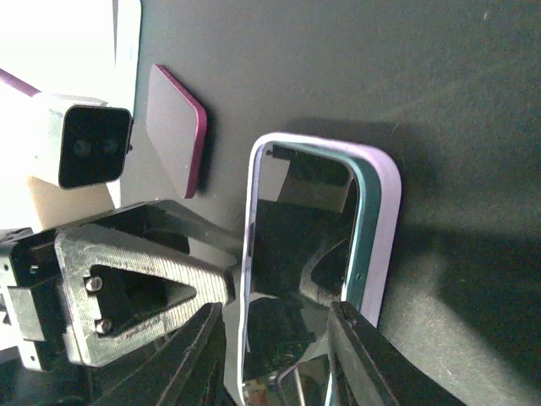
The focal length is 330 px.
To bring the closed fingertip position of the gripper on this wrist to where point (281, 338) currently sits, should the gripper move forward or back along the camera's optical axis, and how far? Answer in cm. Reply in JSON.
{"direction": "forward", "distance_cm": 5.4}

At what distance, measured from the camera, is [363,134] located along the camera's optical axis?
0.384 feet

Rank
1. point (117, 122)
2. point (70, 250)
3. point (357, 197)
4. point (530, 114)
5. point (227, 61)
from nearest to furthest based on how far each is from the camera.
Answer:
point (530, 114) → point (357, 197) → point (70, 250) → point (117, 122) → point (227, 61)

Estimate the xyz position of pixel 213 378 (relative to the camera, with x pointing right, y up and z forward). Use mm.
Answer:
(-13, -43, 82)

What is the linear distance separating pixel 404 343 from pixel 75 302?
14.0 centimetres

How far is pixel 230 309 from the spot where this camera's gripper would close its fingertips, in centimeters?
13.7

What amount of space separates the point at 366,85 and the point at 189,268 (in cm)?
10.2

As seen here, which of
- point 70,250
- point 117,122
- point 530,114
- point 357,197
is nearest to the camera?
point 530,114

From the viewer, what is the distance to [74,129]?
15.3 centimetres

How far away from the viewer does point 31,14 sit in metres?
0.516

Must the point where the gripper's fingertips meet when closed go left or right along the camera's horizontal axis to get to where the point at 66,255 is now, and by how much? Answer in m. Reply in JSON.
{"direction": "left", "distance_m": 0.092}

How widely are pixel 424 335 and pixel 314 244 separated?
0.046 meters

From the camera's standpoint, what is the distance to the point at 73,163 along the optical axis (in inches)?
6.24

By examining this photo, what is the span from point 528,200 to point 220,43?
0.187 meters

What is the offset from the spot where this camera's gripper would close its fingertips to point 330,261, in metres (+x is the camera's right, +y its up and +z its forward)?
(0.019, 0.013, 0.021)

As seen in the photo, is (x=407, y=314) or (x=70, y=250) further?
(x=70, y=250)

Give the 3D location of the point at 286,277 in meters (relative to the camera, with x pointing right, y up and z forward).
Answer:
(0.008, -0.032, 0.145)

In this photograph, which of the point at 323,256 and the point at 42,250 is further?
the point at 42,250

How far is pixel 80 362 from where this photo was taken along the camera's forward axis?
6.33 inches

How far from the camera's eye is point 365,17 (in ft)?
0.370

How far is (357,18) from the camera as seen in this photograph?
0.379 ft

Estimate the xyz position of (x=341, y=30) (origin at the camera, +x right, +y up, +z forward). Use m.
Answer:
(0.028, 0.065, 0.122)

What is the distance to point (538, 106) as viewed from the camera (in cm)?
7.5

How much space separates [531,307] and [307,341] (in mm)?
78

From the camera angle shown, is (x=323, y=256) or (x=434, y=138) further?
(x=323, y=256)

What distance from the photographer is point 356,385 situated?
0.069 meters

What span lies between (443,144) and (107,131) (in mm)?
155
